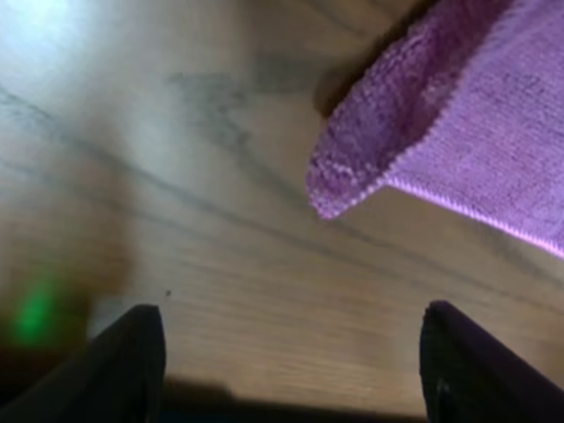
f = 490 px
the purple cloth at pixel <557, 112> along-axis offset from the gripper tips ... 8.4 cm
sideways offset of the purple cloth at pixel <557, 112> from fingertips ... 9.3 cm right
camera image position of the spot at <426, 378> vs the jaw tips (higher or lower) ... lower
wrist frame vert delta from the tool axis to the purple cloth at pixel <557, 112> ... 1.1 cm up
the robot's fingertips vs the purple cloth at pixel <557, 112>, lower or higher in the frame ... lower
